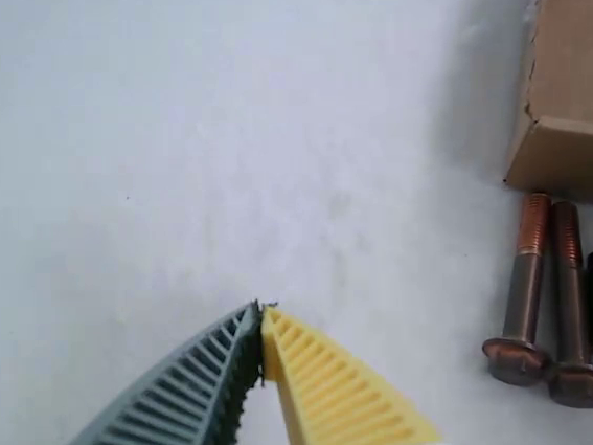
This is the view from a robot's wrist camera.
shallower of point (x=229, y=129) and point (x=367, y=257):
point (x=367, y=257)
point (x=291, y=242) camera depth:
197 mm
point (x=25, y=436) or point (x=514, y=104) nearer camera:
point (x=25, y=436)
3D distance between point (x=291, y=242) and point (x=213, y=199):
42 mm
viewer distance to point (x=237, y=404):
103 mm
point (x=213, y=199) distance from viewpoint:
212 mm
